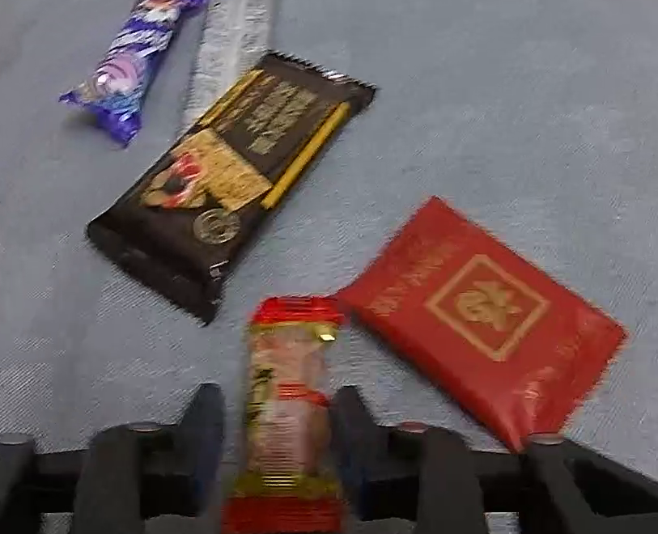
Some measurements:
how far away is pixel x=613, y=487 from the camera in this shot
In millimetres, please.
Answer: 78
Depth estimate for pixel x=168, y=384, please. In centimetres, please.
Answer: 17.4
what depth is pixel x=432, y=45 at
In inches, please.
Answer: 10.8
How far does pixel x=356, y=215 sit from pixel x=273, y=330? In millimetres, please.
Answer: 61
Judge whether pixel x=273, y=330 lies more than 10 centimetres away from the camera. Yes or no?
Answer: yes
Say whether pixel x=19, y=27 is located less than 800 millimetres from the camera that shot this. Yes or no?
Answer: yes
